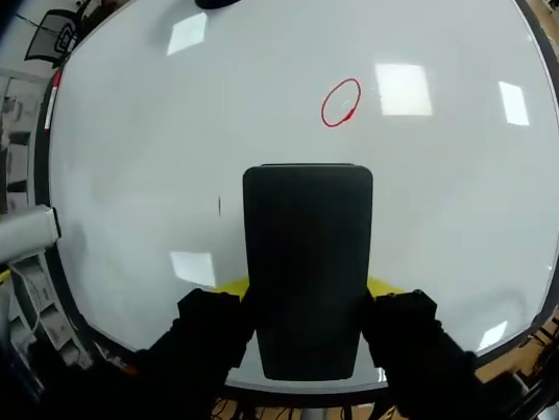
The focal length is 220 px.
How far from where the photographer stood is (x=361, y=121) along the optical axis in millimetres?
150

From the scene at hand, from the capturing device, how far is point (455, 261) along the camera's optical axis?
0.15 metres

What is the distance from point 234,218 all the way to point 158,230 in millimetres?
90

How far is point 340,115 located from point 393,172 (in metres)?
0.06

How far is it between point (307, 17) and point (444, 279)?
0.28 metres

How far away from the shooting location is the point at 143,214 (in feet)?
0.66

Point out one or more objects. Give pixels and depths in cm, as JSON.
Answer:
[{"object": "eraser", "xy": [308, 258], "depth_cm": 8.4}]

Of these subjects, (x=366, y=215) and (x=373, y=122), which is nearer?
(x=366, y=215)

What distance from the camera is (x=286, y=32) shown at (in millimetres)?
147

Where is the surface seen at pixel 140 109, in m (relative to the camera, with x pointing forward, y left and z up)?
(0.184, 0.154, 0.104)

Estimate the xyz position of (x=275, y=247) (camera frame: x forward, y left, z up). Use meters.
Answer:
(0.085, 0.002, -0.014)

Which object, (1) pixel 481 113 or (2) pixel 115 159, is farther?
(2) pixel 115 159

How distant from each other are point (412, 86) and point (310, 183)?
14.4 cm

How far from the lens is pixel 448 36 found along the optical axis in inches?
4.48

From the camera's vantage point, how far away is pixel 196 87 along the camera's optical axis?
170mm

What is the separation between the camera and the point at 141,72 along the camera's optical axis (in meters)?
0.18

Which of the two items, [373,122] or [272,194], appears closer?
[272,194]

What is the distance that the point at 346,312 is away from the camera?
8.7 cm
